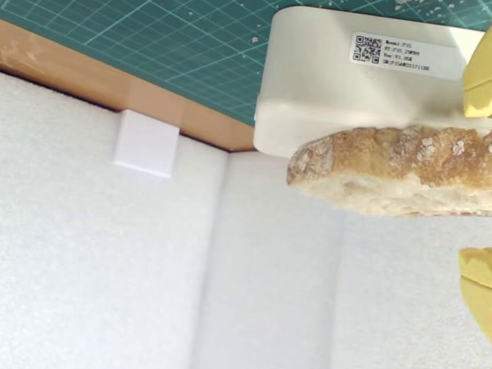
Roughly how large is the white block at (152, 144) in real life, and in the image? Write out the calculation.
Actual size ≈ 8.0 cm
Edges: (118, 136), (175, 150)
Size in the image = √((175 − 118)² + (150 − 136)²) = 59 px
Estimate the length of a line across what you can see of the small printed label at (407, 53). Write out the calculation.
Actual size ≈ 1.8 cm
Edges: (405, 71), (410, 40)
Size in the image = √((410 − 405)² + (71 − 40)²) = 31 px
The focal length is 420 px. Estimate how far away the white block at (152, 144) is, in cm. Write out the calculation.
Distance from the camera = focal length × actual size ÷ size in the image = 420 × 8.0 ÷ 59 = 56.9 cm
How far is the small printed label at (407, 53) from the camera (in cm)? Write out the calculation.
Distance from the camera = focal length × actual size ÷ size in the image = 420 × 1.8 ÷ 31 = 24.4 cm
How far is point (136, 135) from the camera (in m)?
0.543
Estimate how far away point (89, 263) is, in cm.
51.5
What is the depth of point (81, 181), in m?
0.508
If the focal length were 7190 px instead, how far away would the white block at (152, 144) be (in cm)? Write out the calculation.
Distance from the camera = focal length × actual size ÷ size in the image = 7190 × 8.0 ÷ 59 = 974.9 cm
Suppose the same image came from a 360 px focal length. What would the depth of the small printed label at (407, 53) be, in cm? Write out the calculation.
Distance from the camera = focal length × actual size ÷ size in the image = 360 × 1.8 ÷ 31 = 20.9 cm
